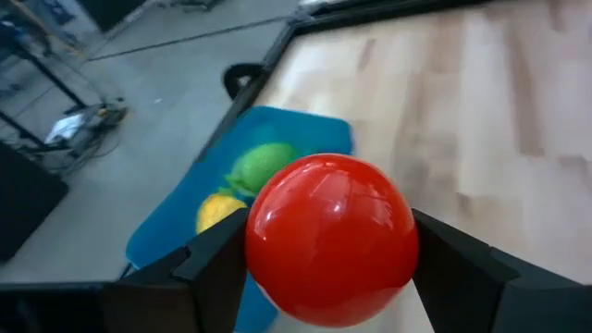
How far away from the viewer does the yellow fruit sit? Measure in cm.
27.0
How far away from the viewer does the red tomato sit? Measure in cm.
7.6
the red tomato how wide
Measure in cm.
4.7
